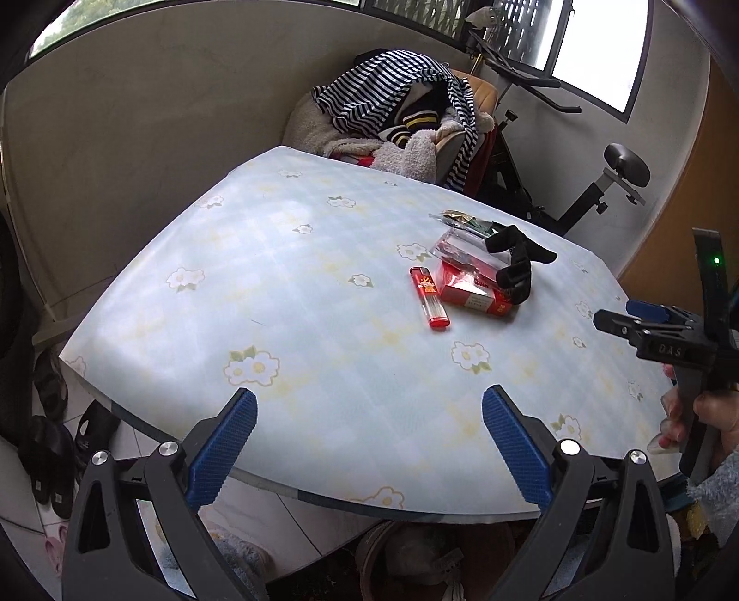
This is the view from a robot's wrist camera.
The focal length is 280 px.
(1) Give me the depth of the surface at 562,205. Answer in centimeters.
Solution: 102.8
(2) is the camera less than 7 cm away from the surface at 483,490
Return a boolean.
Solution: false
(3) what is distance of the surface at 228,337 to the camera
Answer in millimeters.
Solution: 224
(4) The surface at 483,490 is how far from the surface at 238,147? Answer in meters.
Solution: 1.125
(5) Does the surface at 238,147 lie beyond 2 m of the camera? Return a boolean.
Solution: false
